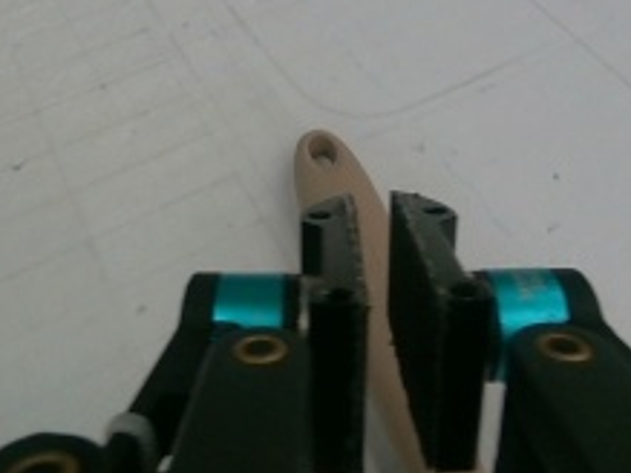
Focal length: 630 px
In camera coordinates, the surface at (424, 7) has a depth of 23cm.
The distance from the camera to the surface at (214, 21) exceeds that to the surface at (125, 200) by 4cm.
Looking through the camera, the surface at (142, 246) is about 18cm away.
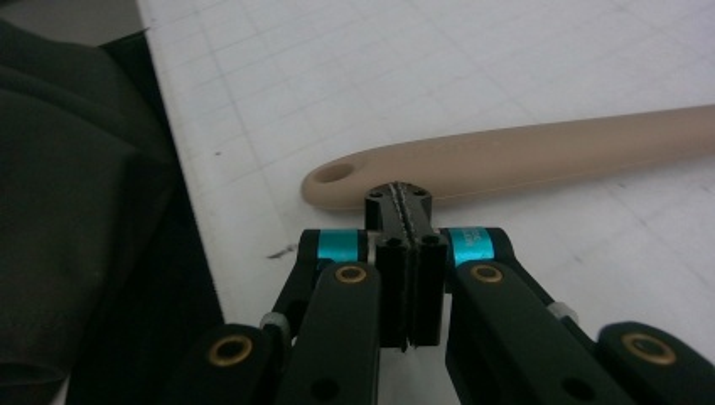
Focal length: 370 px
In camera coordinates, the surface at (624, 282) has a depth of 10cm.
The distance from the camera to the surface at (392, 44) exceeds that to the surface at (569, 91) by 3cm.
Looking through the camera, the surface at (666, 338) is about 5cm away.
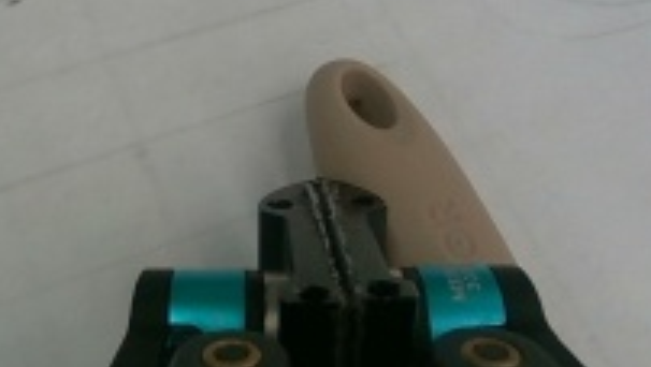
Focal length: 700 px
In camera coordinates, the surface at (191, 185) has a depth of 11cm.
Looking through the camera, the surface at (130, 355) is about 7cm away.
